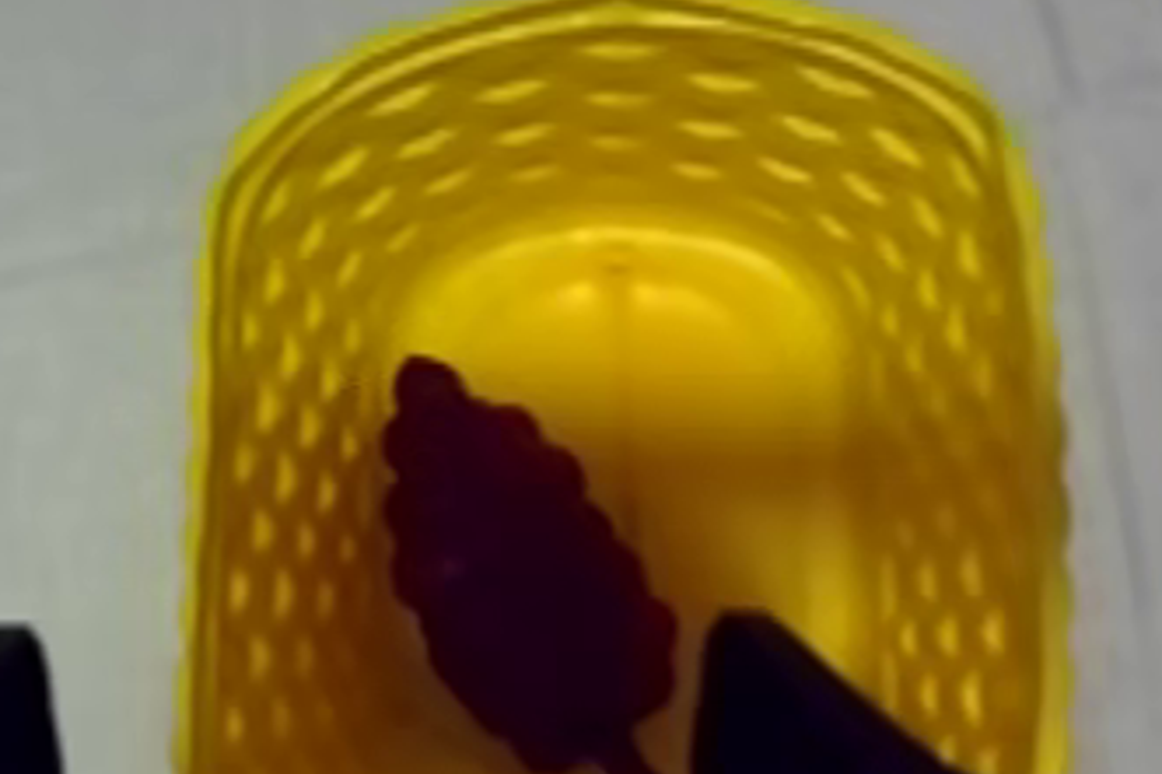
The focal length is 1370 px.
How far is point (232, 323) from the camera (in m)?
0.296
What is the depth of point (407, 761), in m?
0.349
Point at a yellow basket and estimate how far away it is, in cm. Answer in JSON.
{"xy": [652, 194], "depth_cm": 37.0}
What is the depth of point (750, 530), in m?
0.358
